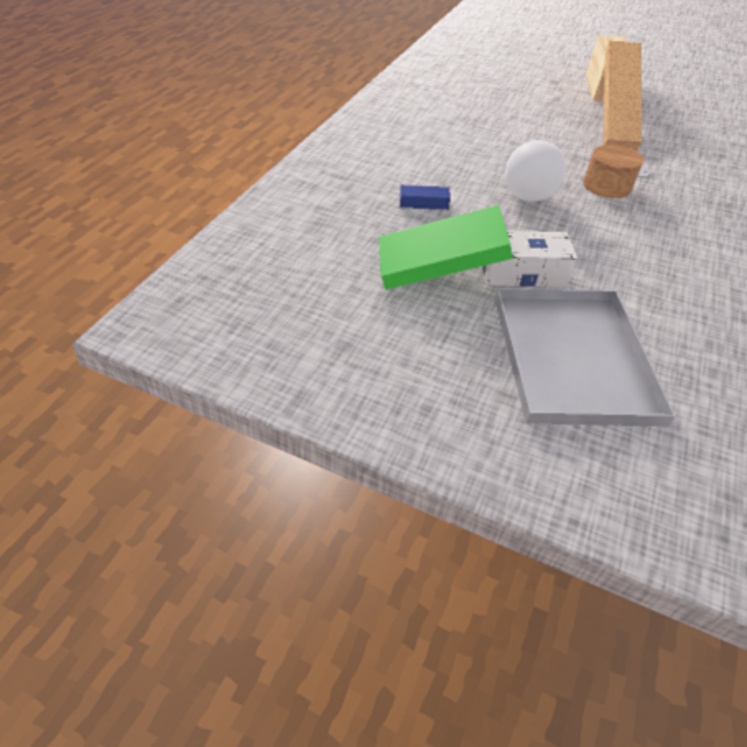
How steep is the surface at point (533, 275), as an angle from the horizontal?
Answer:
90 degrees
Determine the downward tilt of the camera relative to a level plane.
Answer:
46 degrees
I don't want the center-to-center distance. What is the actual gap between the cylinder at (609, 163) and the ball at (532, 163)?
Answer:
44 mm
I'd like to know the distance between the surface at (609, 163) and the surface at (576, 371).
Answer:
318 mm
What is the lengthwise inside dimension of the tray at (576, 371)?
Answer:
154 mm
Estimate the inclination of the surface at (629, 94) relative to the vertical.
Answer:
69 degrees
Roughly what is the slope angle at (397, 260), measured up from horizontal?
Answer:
19 degrees
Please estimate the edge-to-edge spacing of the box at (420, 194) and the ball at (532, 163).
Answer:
65 mm
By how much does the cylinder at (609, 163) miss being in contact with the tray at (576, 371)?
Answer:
198 mm
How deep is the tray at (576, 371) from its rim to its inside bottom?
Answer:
12 mm
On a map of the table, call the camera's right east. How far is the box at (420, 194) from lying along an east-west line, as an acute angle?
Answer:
1 degree
